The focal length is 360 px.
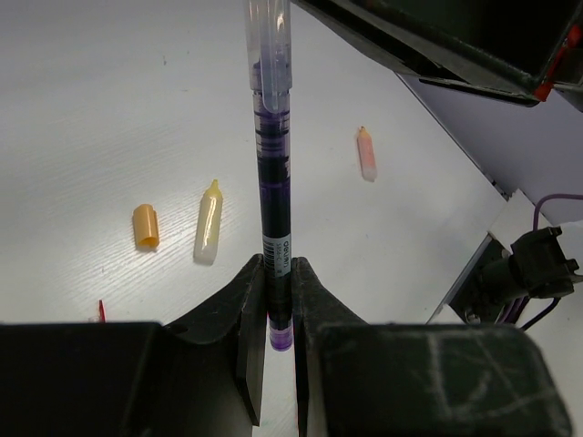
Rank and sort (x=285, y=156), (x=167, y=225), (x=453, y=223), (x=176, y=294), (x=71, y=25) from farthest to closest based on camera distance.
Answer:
(x=453, y=223) → (x=71, y=25) → (x=167, y=225) → (x=176, y=294) → (x=285, y=156)

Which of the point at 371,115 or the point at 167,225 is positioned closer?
the point at 167,225

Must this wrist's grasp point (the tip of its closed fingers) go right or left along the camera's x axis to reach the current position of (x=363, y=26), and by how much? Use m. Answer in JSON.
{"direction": "right", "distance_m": 0.024}

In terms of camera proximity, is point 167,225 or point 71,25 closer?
point 167,225

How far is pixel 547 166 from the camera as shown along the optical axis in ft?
2.285

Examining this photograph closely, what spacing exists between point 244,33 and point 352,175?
29.9 cm

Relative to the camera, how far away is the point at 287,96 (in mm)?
95

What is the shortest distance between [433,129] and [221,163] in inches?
18.40

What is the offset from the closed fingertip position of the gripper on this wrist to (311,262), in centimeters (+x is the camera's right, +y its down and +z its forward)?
(2.8, 3.3, 30.2)

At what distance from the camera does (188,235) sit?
0.395 meters

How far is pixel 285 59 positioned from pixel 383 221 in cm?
47.2

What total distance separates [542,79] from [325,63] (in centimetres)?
61.2

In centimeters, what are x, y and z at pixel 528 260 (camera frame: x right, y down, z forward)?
(31.8, 5.0, 47.8)

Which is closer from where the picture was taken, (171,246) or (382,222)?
(171,246)

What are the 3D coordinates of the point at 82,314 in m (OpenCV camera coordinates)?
(-0.191, 0.082, 0.319)

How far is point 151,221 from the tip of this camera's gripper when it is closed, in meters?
0.259

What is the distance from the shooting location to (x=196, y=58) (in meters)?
0.516

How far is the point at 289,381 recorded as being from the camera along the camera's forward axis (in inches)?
14.75

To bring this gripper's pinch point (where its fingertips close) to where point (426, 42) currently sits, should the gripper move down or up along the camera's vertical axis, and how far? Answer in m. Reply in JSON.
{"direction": "up", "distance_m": 0.061}

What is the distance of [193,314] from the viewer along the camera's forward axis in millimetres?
86

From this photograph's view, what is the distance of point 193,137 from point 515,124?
0.623 metres

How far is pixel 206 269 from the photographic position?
1.270ft

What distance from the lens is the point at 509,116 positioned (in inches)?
27.52

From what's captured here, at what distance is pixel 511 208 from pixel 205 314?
0.772 m

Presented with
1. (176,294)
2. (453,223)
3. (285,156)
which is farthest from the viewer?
(453,223)

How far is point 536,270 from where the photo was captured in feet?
1.535

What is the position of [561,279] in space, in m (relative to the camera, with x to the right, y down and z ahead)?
(0.338, 0.071, 0.445)
